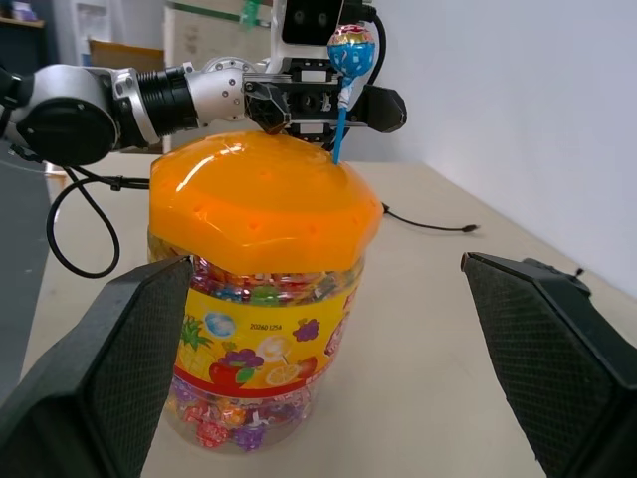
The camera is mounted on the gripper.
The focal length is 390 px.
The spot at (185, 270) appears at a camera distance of 9.7 centimeters.
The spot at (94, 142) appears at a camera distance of 30.0 centimeters.
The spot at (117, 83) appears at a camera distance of 31.3 centimeters.
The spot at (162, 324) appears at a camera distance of 8.0 centimeters.
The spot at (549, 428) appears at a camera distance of 6.7 centimeters.
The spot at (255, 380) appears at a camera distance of 22.3 centimeters.
